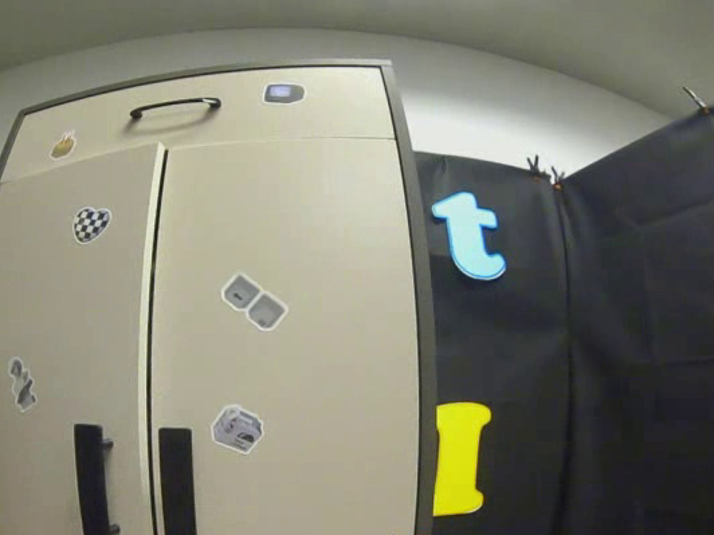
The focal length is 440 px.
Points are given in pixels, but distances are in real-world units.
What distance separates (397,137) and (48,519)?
1.993ft

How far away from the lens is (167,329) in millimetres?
358

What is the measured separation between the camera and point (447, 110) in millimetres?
1642

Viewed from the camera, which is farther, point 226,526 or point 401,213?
point 401,213

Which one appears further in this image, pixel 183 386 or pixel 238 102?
pixel 238 102

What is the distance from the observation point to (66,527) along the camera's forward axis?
0.270 m

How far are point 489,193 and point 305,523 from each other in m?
1.186

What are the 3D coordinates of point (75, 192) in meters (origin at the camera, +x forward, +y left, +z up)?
(0.397, 0.298, 0.111)

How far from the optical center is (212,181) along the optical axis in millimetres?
431

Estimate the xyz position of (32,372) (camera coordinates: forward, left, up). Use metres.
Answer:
(0.323, 0.316, -0.102)

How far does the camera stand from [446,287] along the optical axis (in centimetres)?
112.2

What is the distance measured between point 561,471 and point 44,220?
1294 millimetres

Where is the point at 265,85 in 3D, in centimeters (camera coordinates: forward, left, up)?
(51.0, 10.5, 27.5)

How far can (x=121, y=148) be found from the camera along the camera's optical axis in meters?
0.447

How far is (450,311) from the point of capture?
43.30 inches

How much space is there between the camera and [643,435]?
0.793 m

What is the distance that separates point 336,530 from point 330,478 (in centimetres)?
5.8

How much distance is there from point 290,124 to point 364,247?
7.92 inches

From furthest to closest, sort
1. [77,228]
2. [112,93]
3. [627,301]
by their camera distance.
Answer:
1. [627,301]
2. [112,93]
3. [77,228]

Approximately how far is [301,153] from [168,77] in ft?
0.842

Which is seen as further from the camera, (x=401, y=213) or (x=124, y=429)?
(x=401, y=213)

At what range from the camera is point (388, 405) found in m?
0.363

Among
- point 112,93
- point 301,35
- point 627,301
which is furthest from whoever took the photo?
point 301,35
